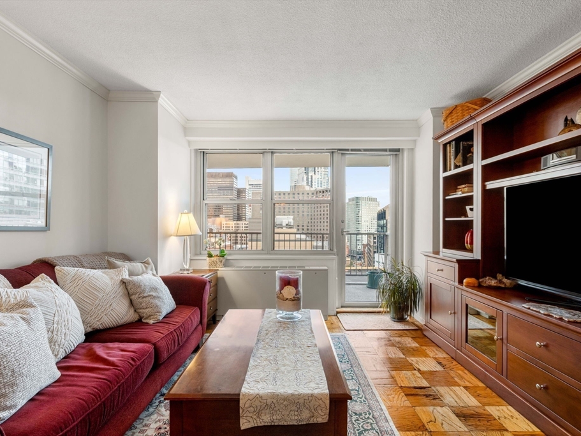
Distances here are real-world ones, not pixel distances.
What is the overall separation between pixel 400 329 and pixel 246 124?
305 centimetres

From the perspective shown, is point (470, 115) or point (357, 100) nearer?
point (470, 115)

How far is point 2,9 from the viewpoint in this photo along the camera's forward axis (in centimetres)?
197

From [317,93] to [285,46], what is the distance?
3.01 feet

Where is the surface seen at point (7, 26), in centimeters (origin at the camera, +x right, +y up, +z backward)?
(-184, 124, -207)

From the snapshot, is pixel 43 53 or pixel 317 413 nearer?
pixel 317 413

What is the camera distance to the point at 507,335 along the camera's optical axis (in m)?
2.14

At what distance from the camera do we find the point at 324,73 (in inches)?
109

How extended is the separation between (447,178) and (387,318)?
5.88 ft

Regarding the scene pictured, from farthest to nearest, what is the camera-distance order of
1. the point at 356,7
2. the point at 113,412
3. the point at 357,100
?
the point at 357,100 → the point at 356,7 → the point at 113,412

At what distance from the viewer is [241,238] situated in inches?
174

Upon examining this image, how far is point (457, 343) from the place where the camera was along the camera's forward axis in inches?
109

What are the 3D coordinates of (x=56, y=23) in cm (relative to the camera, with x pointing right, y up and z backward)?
(-155, 128, -211)

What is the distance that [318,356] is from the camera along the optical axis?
1.59 meters

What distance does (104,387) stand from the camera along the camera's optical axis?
4.60 ft

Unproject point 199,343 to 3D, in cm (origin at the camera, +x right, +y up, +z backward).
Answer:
(-80, -110, -282)

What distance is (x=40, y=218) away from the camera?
2.37 m

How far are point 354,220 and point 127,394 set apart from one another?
3442 millimetres

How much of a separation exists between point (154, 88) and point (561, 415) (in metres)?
3.84

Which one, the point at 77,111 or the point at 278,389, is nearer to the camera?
the point at 278,389

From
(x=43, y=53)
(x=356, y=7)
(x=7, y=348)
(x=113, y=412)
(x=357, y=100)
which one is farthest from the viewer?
(x=357, y=100)

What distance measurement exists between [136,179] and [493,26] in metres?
3.21

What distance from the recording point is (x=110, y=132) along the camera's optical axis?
10.7 ft
